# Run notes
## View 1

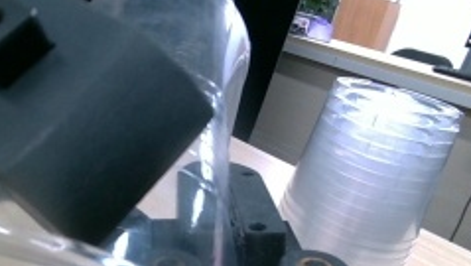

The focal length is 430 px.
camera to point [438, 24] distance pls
7 feet

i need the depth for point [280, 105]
7 feet

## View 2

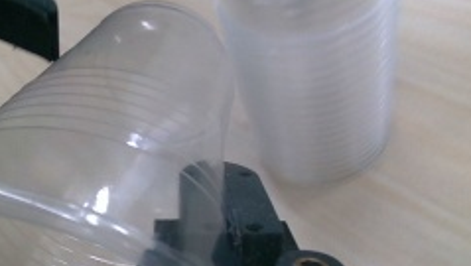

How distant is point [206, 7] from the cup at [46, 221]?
1 foot

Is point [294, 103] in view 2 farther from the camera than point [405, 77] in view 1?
No

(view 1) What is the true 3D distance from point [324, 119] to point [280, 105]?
6 feet

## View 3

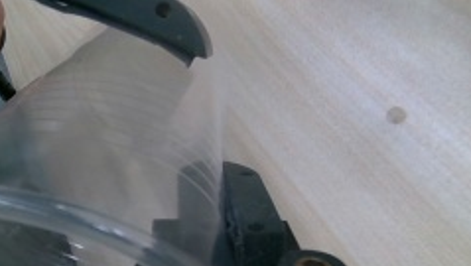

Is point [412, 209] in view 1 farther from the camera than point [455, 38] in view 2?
No

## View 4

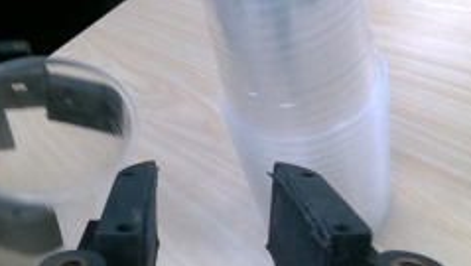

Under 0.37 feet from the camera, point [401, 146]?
No

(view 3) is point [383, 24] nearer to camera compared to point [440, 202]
No

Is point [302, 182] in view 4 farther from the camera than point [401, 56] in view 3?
No

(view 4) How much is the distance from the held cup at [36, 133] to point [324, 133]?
1 foot

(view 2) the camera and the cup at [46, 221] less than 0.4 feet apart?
Yes

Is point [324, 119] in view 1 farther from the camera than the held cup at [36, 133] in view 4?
No

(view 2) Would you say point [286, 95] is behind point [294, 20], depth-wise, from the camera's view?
Yes

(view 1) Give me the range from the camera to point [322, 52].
6 feet

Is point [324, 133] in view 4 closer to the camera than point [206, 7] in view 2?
Yes

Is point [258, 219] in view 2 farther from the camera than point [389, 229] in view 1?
No

